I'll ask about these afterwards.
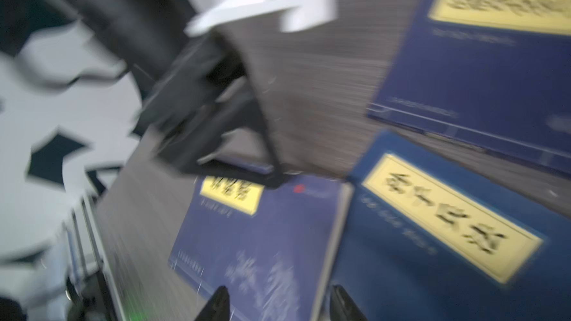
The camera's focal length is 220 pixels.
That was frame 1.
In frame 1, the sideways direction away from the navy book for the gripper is left.
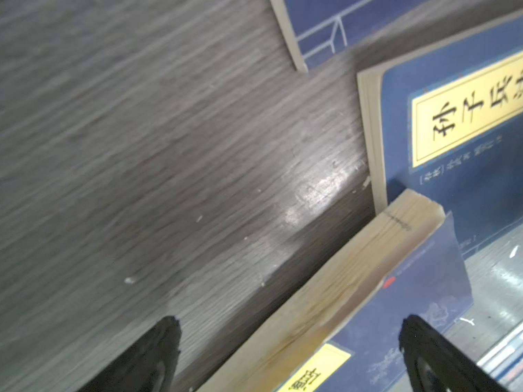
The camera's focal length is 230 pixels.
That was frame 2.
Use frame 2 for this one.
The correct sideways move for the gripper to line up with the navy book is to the right.
